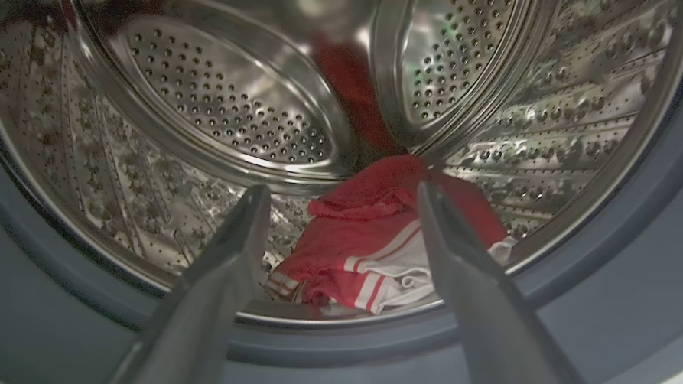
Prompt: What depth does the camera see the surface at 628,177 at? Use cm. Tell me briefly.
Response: Roughly 21.0 cm.

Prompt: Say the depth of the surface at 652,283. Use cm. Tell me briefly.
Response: That's 18.4 cm.

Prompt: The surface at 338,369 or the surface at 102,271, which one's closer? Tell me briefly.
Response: The surface at 102,271 is the nearer one.

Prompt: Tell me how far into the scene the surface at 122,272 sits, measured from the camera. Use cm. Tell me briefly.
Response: The depth is 19.9 cm.

